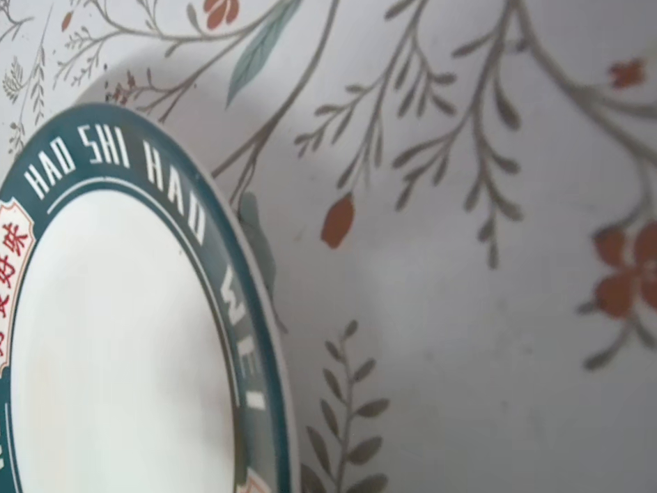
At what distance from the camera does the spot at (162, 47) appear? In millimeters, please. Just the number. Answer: 139
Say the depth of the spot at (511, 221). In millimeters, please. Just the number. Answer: 87
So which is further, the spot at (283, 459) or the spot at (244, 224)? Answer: spot at (244, 224)
